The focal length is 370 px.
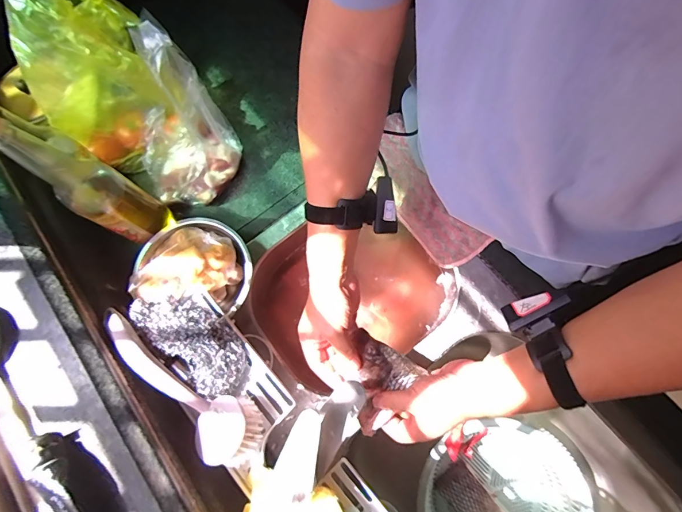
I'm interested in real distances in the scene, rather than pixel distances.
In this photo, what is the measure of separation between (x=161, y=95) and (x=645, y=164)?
1.954 feet

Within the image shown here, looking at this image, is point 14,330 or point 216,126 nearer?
point 14,330

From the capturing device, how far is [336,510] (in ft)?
1.33

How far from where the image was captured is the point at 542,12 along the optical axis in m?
0.21

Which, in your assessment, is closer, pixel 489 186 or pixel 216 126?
pixel 489 186

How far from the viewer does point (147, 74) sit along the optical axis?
52.9 cm

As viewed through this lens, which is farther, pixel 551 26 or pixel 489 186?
pixel 489 186

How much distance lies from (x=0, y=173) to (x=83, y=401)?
0.33 m

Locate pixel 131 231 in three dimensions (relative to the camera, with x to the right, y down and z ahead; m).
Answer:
(-0.295, -0.035, 0.543)

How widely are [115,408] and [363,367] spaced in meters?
0.27

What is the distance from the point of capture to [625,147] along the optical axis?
23.7 centimetres

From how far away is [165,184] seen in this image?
606 mm

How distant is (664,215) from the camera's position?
11.34 inches

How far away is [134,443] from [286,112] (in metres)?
0.54

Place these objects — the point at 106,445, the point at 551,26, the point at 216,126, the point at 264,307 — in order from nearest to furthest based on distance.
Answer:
the point at 551,26 → the point at 106,445 → the point at 216,126 → the point at 264,307

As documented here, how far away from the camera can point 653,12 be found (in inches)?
7.14

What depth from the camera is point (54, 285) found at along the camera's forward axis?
17.64 inches

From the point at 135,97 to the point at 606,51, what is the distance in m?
0.66

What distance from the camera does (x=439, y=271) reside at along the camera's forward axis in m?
0.64

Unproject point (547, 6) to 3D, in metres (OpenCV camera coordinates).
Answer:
(0.122, -0.147, 0.208)

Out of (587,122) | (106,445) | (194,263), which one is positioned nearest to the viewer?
(587,122)

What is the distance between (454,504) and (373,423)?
12.42 inches

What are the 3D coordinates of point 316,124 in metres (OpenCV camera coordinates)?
(-0.024, -0.133, 0.372)
